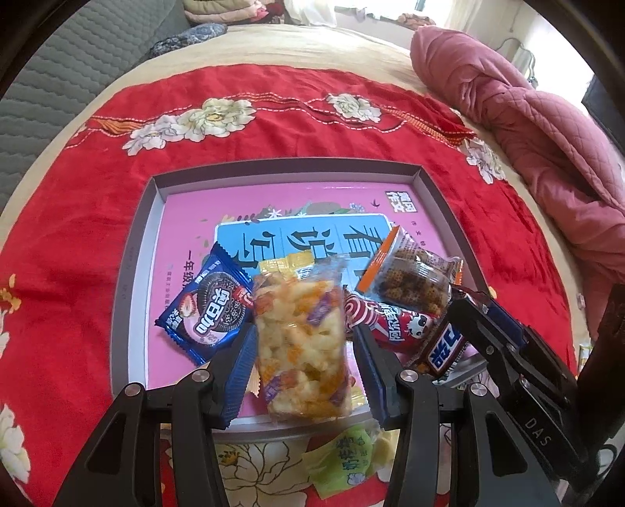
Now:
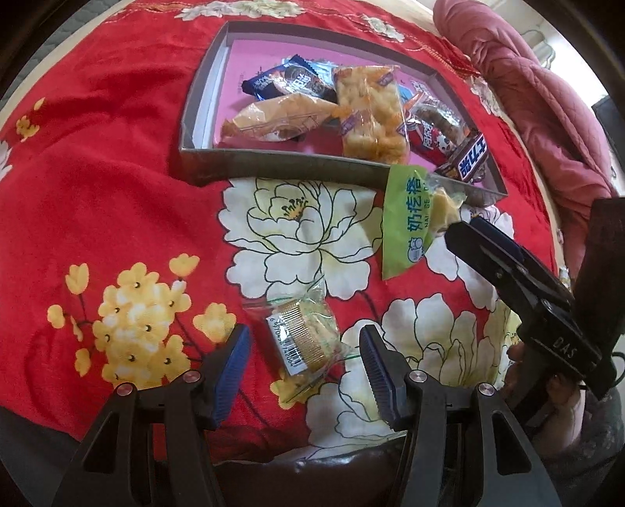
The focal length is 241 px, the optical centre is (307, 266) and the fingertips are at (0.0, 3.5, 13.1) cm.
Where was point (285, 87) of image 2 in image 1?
[196, 328]
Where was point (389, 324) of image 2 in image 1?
out of view
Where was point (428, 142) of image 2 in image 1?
[396, 335]
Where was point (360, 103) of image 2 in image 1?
[285, 360]
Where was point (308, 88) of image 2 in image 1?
[224, 317]
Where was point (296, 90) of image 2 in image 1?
[209, 327]
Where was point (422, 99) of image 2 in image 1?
[395, 247]
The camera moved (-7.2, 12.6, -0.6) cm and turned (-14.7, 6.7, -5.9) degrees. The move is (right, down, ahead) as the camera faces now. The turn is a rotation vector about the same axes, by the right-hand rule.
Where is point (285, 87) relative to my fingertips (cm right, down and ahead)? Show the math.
In image 1: (196, 328)
Lens distortion: too large to triangulate
Estimated depth ≈ 13.9 cm
Right of the camera ≈ -1.6 cm
Down from the camera ≈ -13.0 cm
From the fingertips = (right, down, depth) - fingertips = (-1.6, -13.0, 13.9) - (0.0, 3.5, 13.1) = (-1.6, -16.5, 0.8) cm
If I closed now, would that point be between the fingertips? no
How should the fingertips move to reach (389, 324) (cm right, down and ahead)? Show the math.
In image 1: out of view, so can't triangulate
Estimated depth ≈ 14.6 cm
Right of the camera ≈ 5.3 cm
Down from the camera ≈ 3.7 cm
From the fingertips = (right, down, depth) - fingertips = (5.3, 3.7, 14.6) - (0.0, 3.5, 13.1) = (5.3, 0.2, 1.5) cm
If I closed now, would that point be between the fingertips? no
